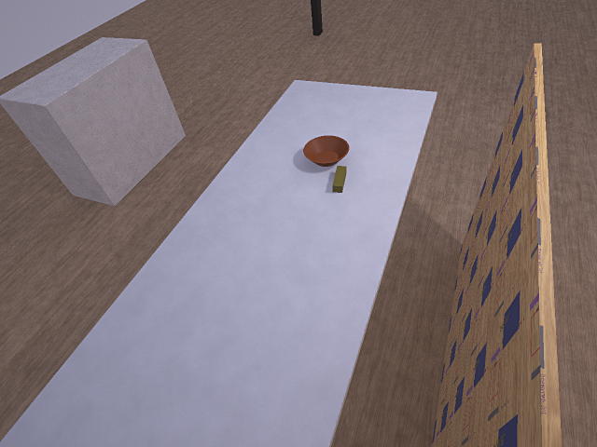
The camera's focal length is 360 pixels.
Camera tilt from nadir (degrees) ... 43 deg
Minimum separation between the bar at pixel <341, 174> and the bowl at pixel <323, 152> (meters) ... 0.012 metres
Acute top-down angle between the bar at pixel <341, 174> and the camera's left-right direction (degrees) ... 77 deg
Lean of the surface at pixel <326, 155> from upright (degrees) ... 88 deg
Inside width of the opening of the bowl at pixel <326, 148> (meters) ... 0.130 metres
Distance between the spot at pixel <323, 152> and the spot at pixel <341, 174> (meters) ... 0.150 metres
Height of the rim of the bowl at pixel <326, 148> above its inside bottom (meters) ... 0.034 metres
